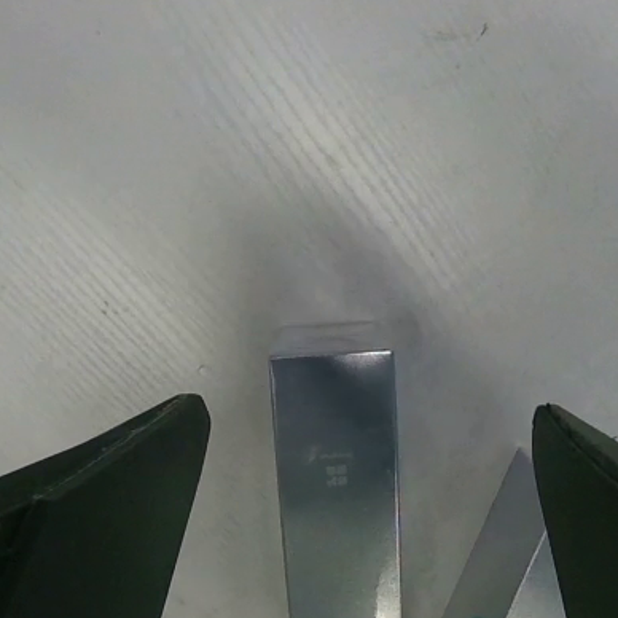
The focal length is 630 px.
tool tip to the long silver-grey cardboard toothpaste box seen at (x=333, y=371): 4.1 centimetres
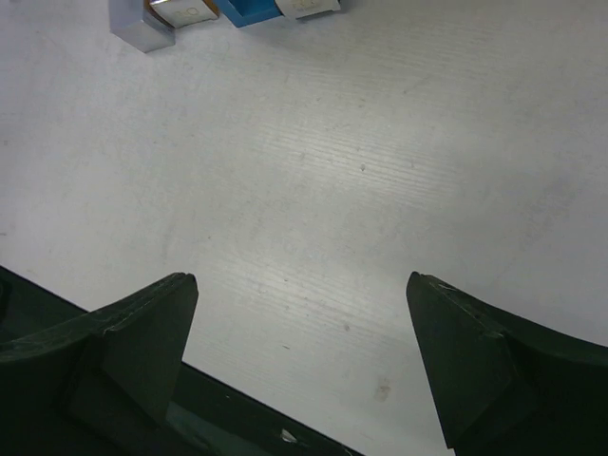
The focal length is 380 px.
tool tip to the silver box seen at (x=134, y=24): 30.0 centimetres
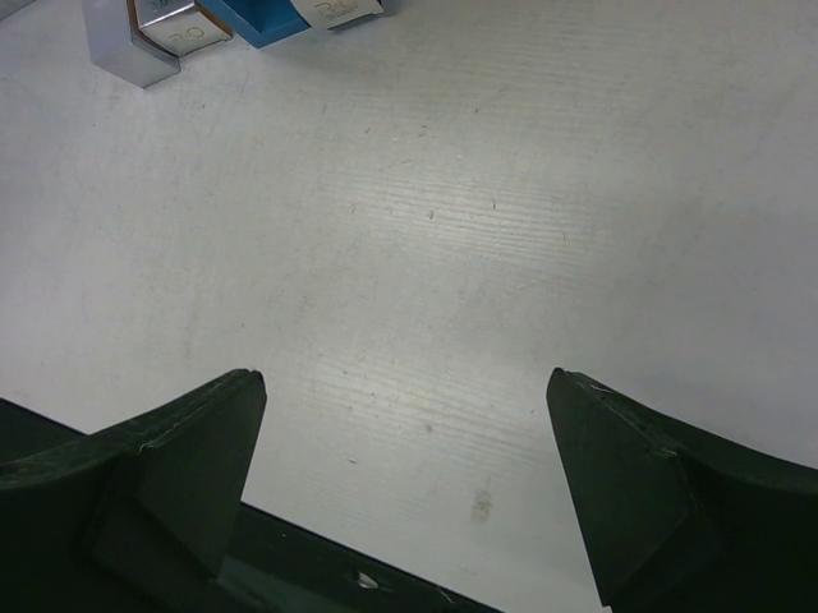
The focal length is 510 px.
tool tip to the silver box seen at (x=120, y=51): 32.3 centimetres
